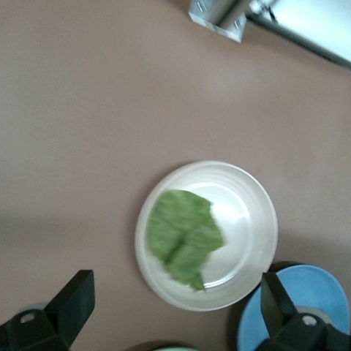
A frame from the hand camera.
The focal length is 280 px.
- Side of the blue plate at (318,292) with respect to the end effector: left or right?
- Confirmed: right.
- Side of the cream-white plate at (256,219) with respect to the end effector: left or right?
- Confirmed: right.
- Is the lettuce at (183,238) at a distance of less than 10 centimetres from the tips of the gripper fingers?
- Nope
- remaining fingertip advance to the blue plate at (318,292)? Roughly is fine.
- 27 centimetres ahead.
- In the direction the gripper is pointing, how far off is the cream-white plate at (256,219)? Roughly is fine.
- It's 24 centimetres.
